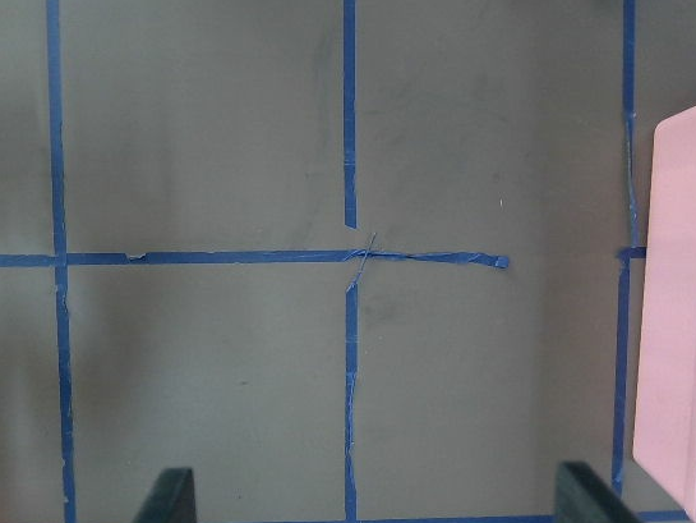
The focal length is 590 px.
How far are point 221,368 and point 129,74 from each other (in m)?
0.25

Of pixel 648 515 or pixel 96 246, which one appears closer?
pixel 96 246

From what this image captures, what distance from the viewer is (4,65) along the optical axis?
1.535 ft

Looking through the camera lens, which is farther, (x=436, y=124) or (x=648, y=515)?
(x=648, y=515)

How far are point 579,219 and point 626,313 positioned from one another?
0.09m

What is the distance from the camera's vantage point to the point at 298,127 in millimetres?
488

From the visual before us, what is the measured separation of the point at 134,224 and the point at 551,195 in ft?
1.14

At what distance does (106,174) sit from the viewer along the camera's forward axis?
0.48 metres

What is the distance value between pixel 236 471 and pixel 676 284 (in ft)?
1.27

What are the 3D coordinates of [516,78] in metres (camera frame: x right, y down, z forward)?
(0.139, -0.151, 0.497)

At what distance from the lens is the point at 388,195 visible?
49.7 centimetres

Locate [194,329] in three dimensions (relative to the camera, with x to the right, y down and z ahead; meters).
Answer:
(-0.129, 0.057, 0.494)

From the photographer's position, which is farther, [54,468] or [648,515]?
[648,515]

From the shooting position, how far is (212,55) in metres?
0.48

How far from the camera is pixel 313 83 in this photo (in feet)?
1.59

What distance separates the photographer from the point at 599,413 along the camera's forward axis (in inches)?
20.59

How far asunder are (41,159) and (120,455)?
256 mm

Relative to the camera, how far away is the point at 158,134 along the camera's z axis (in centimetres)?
48.0

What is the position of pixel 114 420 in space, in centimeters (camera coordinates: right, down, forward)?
(-19.8, 13.4, 49.5)

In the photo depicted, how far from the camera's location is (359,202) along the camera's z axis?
1.626 feet

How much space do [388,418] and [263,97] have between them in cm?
29.0
